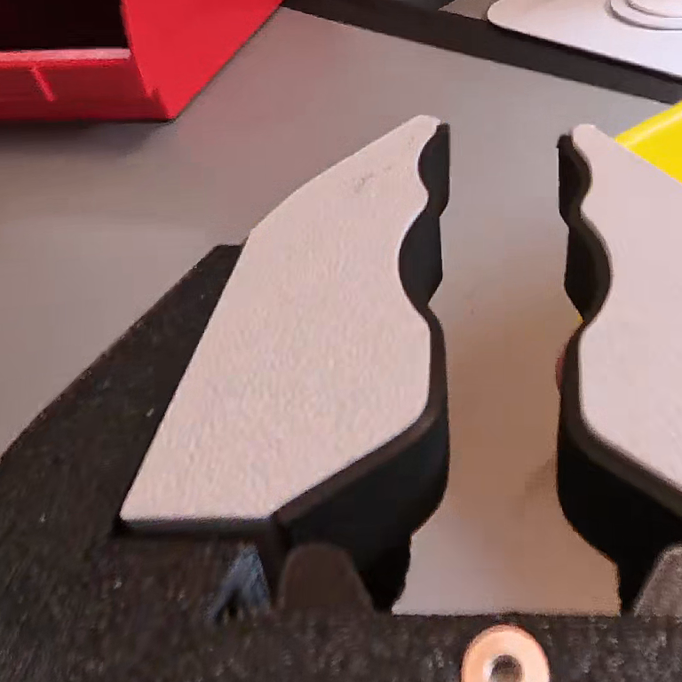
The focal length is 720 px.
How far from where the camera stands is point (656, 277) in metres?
0.085

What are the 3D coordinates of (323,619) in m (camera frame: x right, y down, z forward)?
(0.000, 0.019, 0.060)

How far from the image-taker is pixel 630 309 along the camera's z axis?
81mm

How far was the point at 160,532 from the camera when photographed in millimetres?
72

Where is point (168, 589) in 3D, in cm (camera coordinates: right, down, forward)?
(-1.2, 1.9, 6.8)

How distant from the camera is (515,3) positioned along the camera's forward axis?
0.459 m

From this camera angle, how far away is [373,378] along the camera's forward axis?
8.0 centimetres

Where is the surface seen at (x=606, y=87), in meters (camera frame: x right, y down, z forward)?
(0.151, -0.143, 0.368)

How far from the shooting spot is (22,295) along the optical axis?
1.190 ft

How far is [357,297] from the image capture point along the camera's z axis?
0.089 metres

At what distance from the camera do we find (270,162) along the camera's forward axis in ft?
1.285

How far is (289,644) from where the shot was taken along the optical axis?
0.059 m
